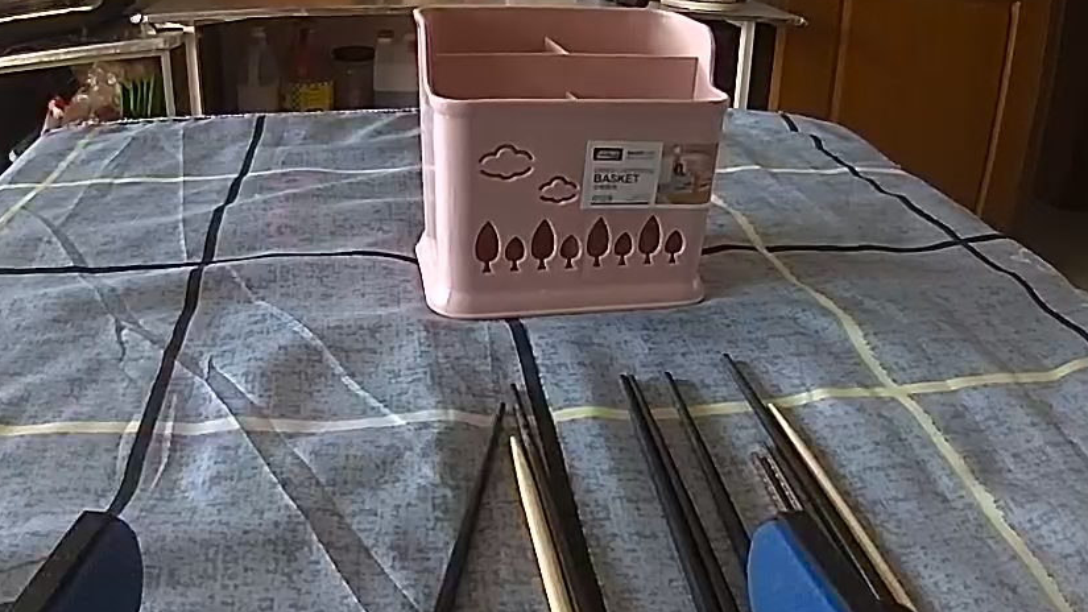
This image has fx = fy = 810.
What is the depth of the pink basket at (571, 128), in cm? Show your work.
True span ≈ 14.6 cm
Opposite edges: (422, 162), (716, 160)
Apparent span = sqrt((716 - 422)^2 + (162 - 160)^2) = 294 px
Depth = focal length * true span / apparent span = 810 * 14.6 / 294 = 40.2 cm
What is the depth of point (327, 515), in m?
0.274
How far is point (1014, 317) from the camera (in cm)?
39.3
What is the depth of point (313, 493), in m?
0.284
